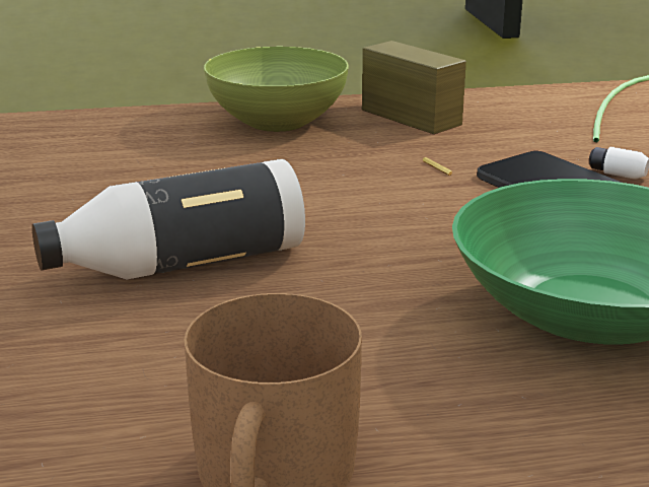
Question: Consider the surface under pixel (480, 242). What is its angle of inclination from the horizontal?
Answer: 54 deg

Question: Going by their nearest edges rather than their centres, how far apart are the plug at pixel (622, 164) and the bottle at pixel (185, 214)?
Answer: 27.4 cm

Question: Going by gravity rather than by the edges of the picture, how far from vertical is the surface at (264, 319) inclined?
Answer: 0 deg

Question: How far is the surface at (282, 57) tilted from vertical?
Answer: 11 deg

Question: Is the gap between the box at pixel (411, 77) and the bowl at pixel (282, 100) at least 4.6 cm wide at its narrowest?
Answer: no

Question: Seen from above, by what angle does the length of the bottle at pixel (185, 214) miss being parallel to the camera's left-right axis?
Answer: 24 deg

